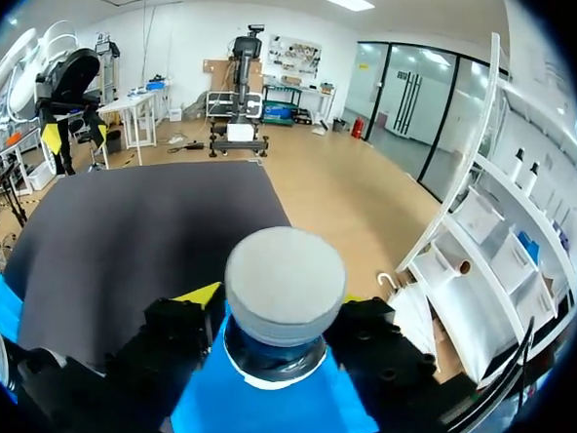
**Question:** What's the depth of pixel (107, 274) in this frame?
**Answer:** 22 centimetres from the camera.

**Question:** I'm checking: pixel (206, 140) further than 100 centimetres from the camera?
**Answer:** Yes.

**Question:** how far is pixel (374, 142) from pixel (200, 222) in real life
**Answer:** Roughly 408 centimetres in a straight line.

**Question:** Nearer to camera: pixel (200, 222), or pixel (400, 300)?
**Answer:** Pixel (200, 222), by the look of it.

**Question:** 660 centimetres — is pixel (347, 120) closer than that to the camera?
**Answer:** Yes.

